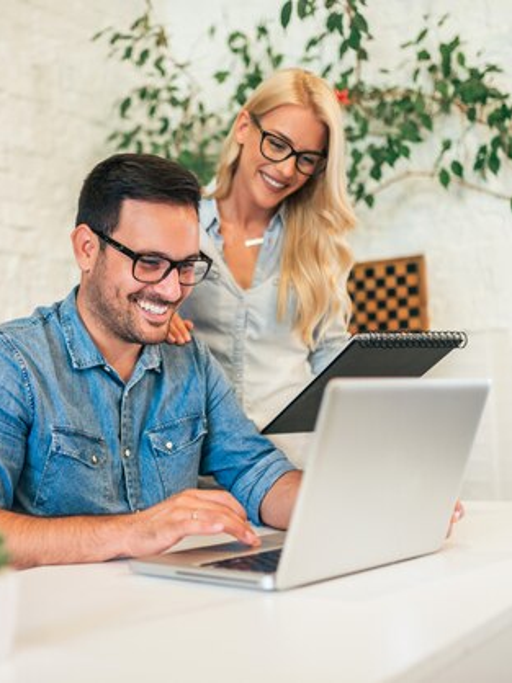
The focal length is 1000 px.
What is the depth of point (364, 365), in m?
1.503
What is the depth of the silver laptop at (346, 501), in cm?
106.6
